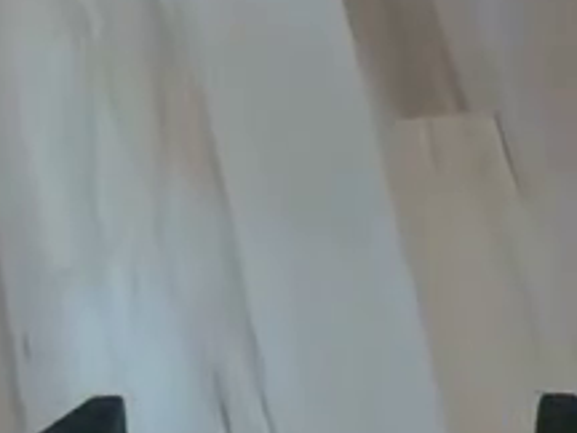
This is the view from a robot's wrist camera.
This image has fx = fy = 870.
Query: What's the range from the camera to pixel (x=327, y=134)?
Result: 221mm
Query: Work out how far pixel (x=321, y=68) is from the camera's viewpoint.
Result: 227mm
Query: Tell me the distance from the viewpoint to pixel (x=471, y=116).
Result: 241mm
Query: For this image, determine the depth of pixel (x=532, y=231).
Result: 236mm
